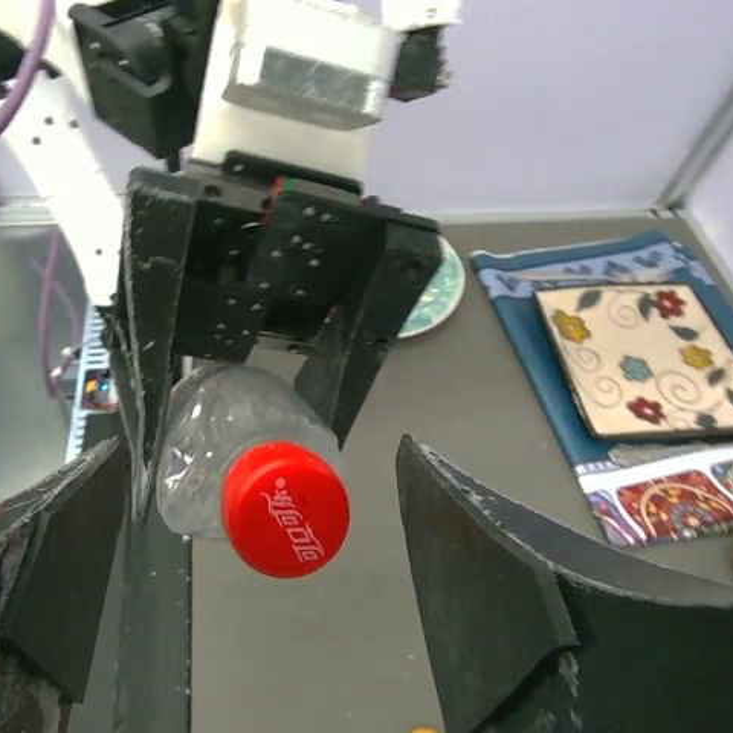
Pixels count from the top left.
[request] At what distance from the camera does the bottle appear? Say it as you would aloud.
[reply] Fourteen centimetres
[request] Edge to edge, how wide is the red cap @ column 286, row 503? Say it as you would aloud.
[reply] Three centimetres
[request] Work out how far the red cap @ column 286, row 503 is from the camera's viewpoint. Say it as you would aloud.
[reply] Fourteen centimetres
